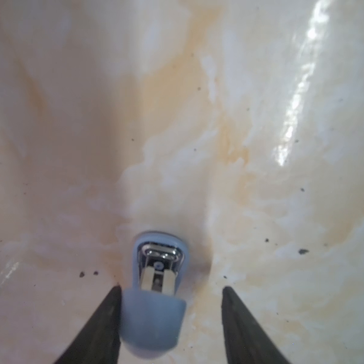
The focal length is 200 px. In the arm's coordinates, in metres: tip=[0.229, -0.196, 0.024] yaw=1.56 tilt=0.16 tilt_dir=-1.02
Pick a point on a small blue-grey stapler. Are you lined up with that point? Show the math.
Small blue-grey stapler: at (153, 318)
Going straight down, the gripper lands at: (171, 275)
Offset right in the picture: about -0.003 m
Offset up in the picture: about 0.013 m, after correcting for the viewing angle (in raw pixels, the point is below the landing spot)
Picture right, in the arm's axes = (cos(yaw), sin(yaw)) = (cos(1.56), sin(1.56)) = (0.011, 1.000)
Picture up, in the arm's axes = (-sin(yaw), cos(yaw)) = (-1.000, 0.011)
Move = offset right * picture right + offset up * picture up = -0.003 * (0.011, 1.000) + 0.013 * (-1.000, 0.011) = (-0.013, -0.003) m
Target = tip + move = (0.229, -0.196) + (-0.013, -0.003) = (0.216, -0.199) m
Distance to move = sqrt((-0.013)^2 + (-0.003)^2) = 0.013 m
Lined up (within 0.02 m)? 0.013 < 0.02, so yes
